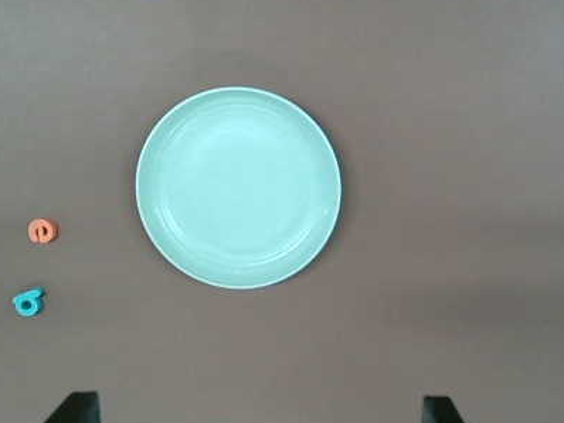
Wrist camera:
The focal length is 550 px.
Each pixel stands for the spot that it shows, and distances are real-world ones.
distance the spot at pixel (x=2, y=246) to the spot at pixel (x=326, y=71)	38.2 centimeters
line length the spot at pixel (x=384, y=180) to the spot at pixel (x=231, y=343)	23.6 centimeters
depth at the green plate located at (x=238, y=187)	55.2 centimeters
